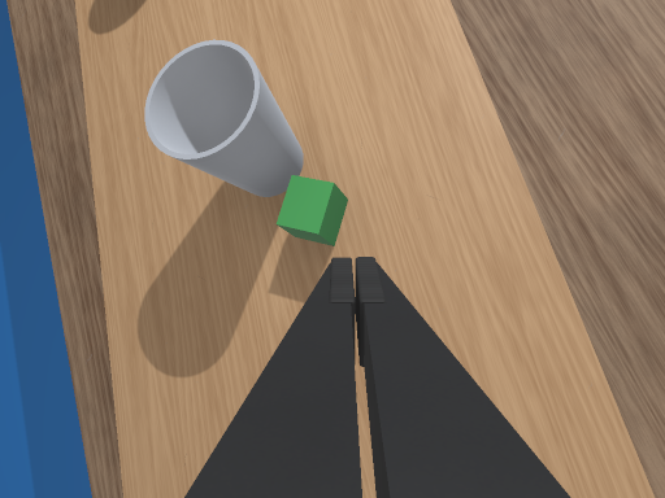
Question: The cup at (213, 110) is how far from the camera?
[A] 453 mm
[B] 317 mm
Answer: [B] 317 mm

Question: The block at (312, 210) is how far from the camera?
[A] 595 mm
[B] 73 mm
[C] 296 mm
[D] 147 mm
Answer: [C] 296 mm

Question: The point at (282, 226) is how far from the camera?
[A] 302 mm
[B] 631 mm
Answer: [A] 302 mm

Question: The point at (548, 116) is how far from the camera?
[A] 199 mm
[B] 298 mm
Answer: [B] 298 mm

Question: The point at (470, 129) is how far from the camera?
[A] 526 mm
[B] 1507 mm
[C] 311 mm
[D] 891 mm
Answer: [C] 311 mm

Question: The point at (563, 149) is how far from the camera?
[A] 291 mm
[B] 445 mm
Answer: [A] 291 mm

